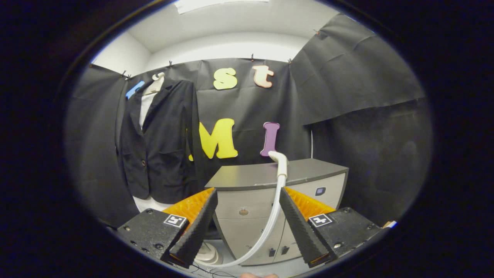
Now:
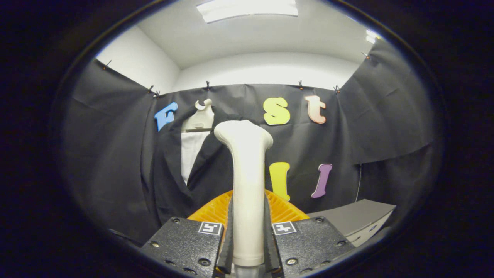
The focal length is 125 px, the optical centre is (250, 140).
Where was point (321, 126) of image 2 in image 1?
[267, 89]
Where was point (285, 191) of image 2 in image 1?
[231, 144]
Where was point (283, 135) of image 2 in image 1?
[229, 97]
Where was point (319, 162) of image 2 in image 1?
[265, 121]
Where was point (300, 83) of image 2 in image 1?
[252, 56]
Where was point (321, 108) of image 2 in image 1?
[268, 75]
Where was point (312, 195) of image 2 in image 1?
[259, 152]
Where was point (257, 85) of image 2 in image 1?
[212, 60]
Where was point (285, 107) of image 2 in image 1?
[233, 75]
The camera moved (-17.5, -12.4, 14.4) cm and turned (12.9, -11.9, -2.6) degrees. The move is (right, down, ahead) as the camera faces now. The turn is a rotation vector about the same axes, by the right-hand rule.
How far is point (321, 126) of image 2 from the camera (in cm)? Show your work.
Match in image 1: (267, 89)
Lens distortion: too large to triangulate
Depth by eye ≈ 79.2 cm
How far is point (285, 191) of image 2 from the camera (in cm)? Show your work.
Match in image 1: (231, 144)
Lens distortion: too large to triangulate
Depth by eye ≈ 70.2 cm
